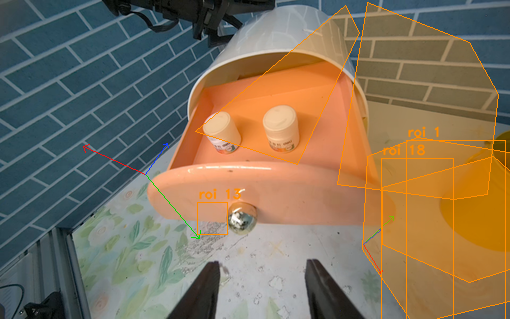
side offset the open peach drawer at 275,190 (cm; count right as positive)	1.1
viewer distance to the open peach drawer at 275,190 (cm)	11.2
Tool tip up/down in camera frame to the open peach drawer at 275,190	up
